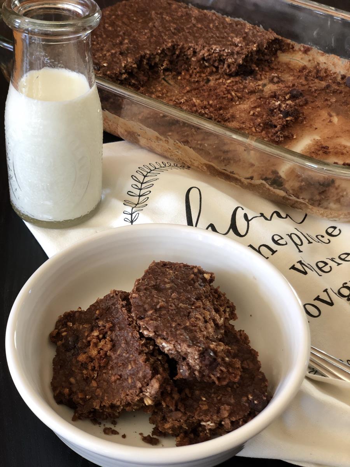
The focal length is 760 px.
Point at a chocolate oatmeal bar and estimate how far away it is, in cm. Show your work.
Pixel: (105, 361)
Edge pixels: (82, 309), (127, 409)
Size in pixels = sqrt((127 - 82)**2 + (409 - 309)**2) = 110 px
True size ~ 5.7 cm
Distance = focal length * true size / size in pixels = 760 * 5.7 / 110 = 39.4 cm
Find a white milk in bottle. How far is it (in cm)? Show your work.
Pixel: (53, 145)
Edge pixels: (52, 68), (55, 221)
Size in pixels = sqrt((55 - 52)**2 + (221 - 68)**2) = 153 px
True size ~ 9.6 cm
Distance = focal length * true size / size in pixels = 760 * 9.6 / 153 = 47.7 cm
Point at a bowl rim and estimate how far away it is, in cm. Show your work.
Pixel: (156, 452)
Edge pixels: (7, 359), (306, 364)
Size in pixels = sqrt((306 - 7)**2 + (364 - 359)**2) = 299 px
True size ~ 14.3 cm
Distance = focal length * true size / size in pixels = 760 * 14.3 / 299 = 36.3 cm
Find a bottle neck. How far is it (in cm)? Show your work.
Pixel: (51, 55)
Edge pixels: (14, 54), (90, 55)
Size in pixels = sqrt((90 - 14)**2 + (55 - 54)**2) = 76 px
True size ~ 4.6 cm
Distance = focal length * true size / size in pixels = 760 * 4.6 / 76 = 46.0 cm
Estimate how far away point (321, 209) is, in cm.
55.0
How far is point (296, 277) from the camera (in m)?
0.485
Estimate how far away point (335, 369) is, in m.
0.431
